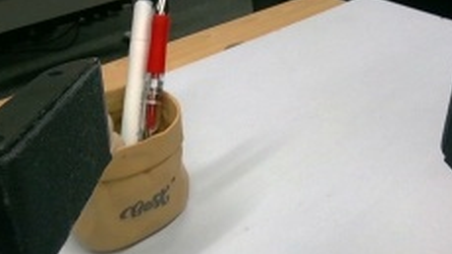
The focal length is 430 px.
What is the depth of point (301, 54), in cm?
50.0
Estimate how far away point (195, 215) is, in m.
0.293
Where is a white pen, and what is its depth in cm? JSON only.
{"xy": [142, 6], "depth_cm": 27.6}
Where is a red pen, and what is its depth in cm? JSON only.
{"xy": [160, 30], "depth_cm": 27.2}
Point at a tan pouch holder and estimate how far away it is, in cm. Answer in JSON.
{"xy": [136, 203], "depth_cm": 25.0}
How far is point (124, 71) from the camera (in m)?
0.498
